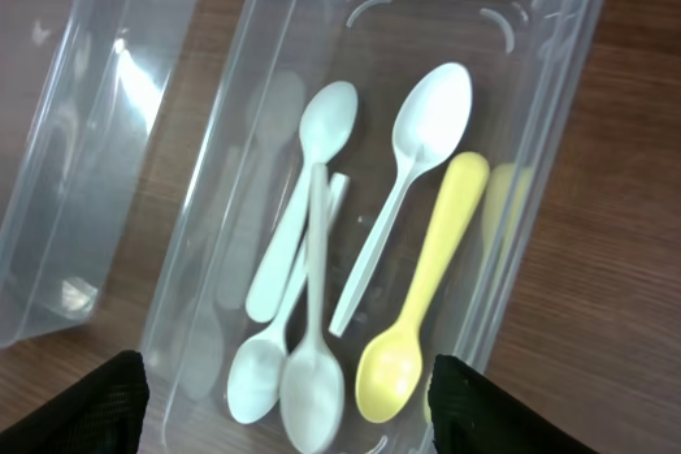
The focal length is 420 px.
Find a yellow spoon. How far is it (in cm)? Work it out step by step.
Position in the image: (390, 360)
Edges: (366, 419), (485, 160)
Size in the image = √((485 - 366)² + (419 - 160)²) = 285 px
Physical size ≈ 16.1 cm
Distance from the camera = focal length · physical size / size in the image = 420 · 16.1 / 285 = 23.7 cm
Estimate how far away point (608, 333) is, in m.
0.219
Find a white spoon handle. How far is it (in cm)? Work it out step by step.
Position in the image: (359, 279)
Edges: (333, 334), (408, 173)
Size in the image = √((408 - 333)² + (334 - 173)²) = 178 px
Physical size ≈ 10.8 cm
Distance from the camera = focal length · physical size / size in the image = 420 · 10.8 / 178 = 25.5 cm
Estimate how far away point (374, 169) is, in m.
0.262
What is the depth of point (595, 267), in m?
0.223
